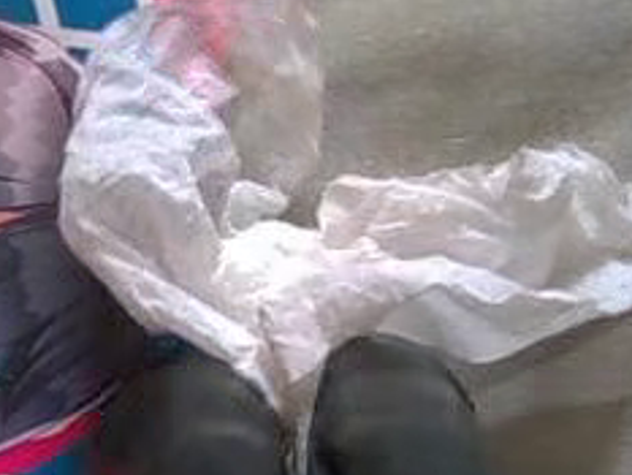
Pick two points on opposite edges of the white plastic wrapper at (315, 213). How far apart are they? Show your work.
Physical size ≈ 5.4 cm
Edge pixels: (82, 84), (540, 338)
Size in pixels = √((540 - 82)² + (338 - 84)²) = 524 px
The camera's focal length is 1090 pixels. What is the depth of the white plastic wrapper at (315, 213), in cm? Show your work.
Distance from the camera = focal length · physical size / size in pixels = 1090 · 5.4 / 524 = 11.2 cm
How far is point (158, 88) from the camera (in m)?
0.111
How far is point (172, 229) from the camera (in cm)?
10.3
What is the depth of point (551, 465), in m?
0.108
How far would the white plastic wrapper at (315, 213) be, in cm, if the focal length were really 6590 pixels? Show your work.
Distance from the camera = focal length · physical size / size in pixels = 6590 · 5.4 / 524 = 67.9 cm
